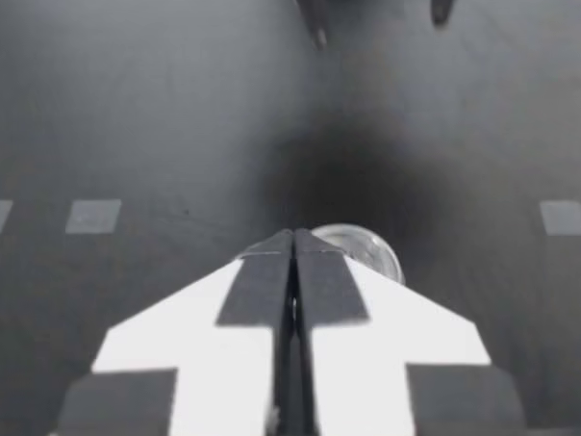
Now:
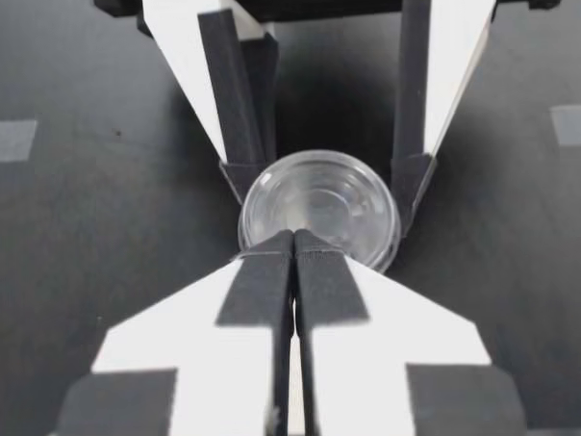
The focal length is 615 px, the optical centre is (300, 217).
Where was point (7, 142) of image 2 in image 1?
[96, 218]
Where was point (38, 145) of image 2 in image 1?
[122, 221]
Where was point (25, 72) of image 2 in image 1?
[110, 160]
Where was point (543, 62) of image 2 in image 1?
[534, 164]
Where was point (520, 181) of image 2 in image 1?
[515, 262]
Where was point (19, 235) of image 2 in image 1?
[106, 294]
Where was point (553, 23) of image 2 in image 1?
[543, 132]
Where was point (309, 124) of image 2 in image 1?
[342, 210]
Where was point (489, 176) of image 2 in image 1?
[489, 257]
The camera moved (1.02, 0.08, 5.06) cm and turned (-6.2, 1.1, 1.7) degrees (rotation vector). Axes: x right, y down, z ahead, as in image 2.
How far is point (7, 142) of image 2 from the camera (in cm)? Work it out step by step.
Same point in image 1: (96, 218)
Lens distortion: small
Without the rotation = (96, 218) rotated by (6.2, -1.1, -1.7) degrees = (81, 157)
Disparity in x = 81 - 7 = 74 px
Pixels from centre = 81 - 300 = -219 px
Depth = (focal length × move right - pixels from centre × move ahead) / disparity = (615 × 1.02 - (-219) × 5.06) / 74 = (627.3 - (-1108.14)) / 74 = 1735.44 / 74 = 23.5 cm
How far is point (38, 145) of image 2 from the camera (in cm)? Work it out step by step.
Same point in image 1: (122, 221)
Lens distortion: small
Without the rotation = (122, 221) rotated by (6.2, -1.1, -1.7) degrees = (107, 160)
Disparity in x = 107 - 38 = 69 px
Pixels from centre = 107 - 300 = -193 px
Depth = (focal length × move right - pixels from centre × move ahead) / disparity = (615 × 1.02 - (-193) × 5.06) / 69 = (627.3 - (-976.58)) / 69 = 1603.88 / 69 = 23.2 cm
